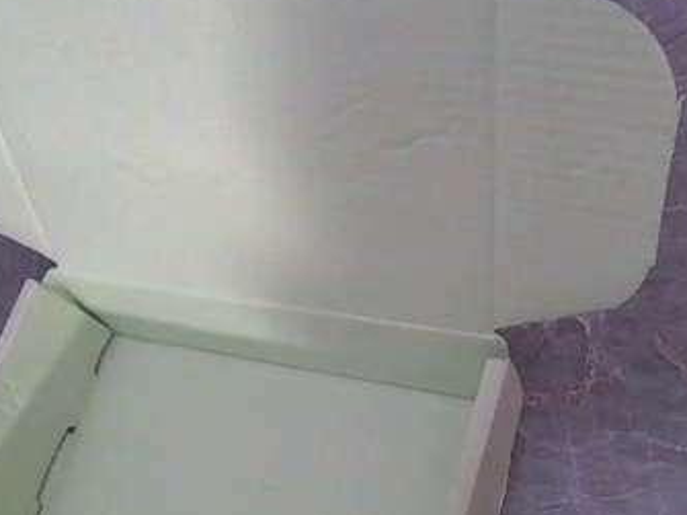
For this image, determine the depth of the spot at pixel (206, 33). 0.19 m
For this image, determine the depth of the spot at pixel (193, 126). 0.21 m
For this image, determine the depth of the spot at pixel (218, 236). 0.23 m
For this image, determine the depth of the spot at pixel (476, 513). 0.20 m
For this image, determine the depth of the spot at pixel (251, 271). 0.23 m
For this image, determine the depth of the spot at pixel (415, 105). 0.18 m
